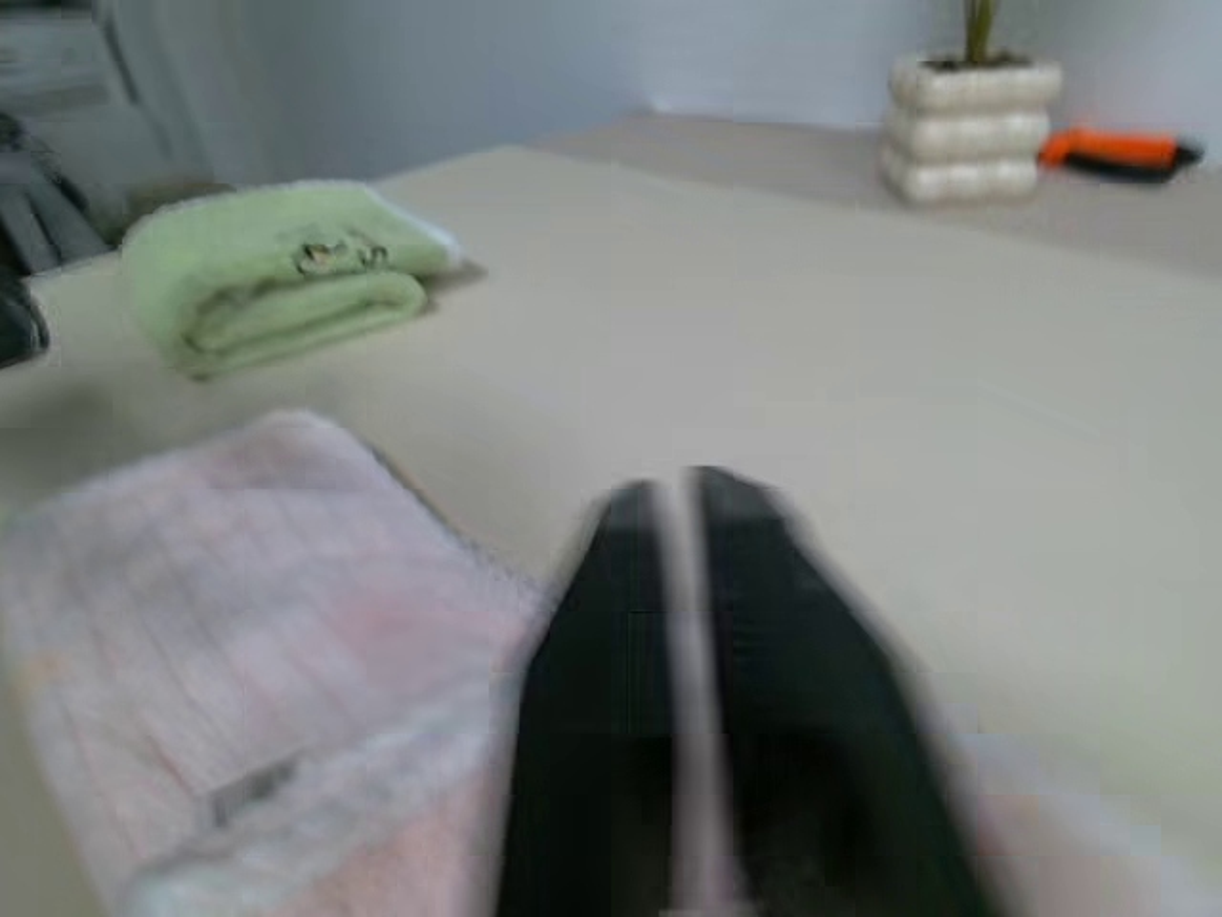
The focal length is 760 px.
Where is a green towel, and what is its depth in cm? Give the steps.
Position in the image: (243, 277)
Edge pixels: (135, 305), (439, 229)
Size in pixels = √((439 - 135)² + (305 - 229)²) = 313 px
Real size ≈ 15.6 cm
Distance = focal length × real size / size in pixels = 760 × 15.6 / 313 = 37.9 cm
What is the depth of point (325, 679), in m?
0.20
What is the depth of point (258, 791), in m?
0.17
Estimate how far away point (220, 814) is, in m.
0.17
